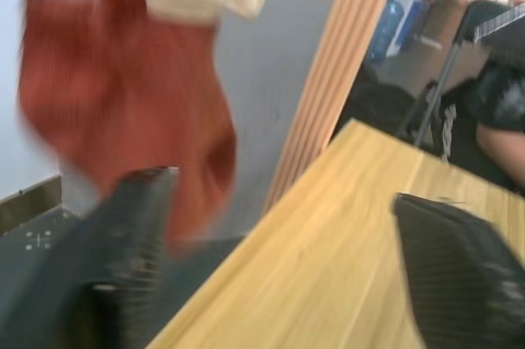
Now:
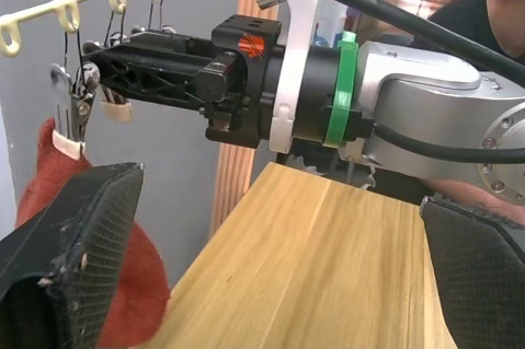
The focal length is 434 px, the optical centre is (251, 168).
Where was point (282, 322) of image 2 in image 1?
[367, 323]
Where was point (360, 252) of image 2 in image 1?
hidden
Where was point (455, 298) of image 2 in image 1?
on the gripper
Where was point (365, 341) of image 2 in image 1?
out of view
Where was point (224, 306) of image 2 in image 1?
[293, 289]
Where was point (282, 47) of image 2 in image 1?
out of view
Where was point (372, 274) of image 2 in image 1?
hidden
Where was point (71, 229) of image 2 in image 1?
on the gripper
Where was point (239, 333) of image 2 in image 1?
[312, 329]
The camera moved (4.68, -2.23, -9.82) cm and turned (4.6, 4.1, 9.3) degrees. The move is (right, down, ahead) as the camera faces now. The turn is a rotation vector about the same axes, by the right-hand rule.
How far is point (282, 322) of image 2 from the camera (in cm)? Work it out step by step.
In image 1: (367, 323)
Lens distortion: small
Without the rotation = (367, 323) rotated by (-4.6, -4.1, -9.3) degrees = (364, 341)
Disparity in x = 364 - 282 = 82 px
Pixels from centre = 364 - 251 = 113 px
Depth = (focal length · move right - pixels from centre · move ahead) / disparity = (434 · 4.68 - 113 · (-9.82)) / 82 = (2031.12 - (-1109.66)) / 82 = 3140.78 / 82 = 38.3 cm
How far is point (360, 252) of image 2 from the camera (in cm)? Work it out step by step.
In image 1: hidden, so can't triangulate
Depth ≈ 47.8 cm
